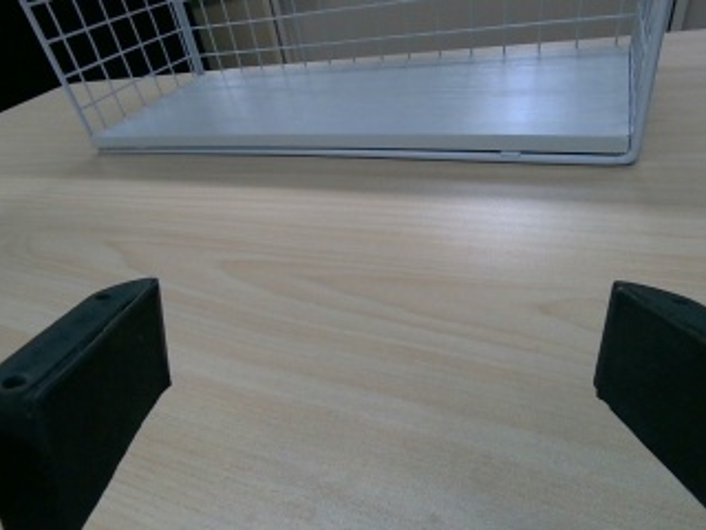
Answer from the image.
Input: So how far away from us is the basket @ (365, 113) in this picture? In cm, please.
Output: 34.1 cm.
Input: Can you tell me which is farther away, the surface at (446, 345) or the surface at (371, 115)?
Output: the surface at (371, 115)
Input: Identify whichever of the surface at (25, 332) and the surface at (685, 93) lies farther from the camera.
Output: The surface at (685, 93) is deeper.
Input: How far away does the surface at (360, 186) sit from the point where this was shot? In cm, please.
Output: 27.3 cm from the camera.
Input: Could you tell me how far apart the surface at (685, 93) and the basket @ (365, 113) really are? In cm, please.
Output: Approximately 19.8 cm.
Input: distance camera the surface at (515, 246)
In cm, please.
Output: 20.7 cm or so.
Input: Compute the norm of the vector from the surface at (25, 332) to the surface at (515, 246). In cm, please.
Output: It's about 22.7 cm.
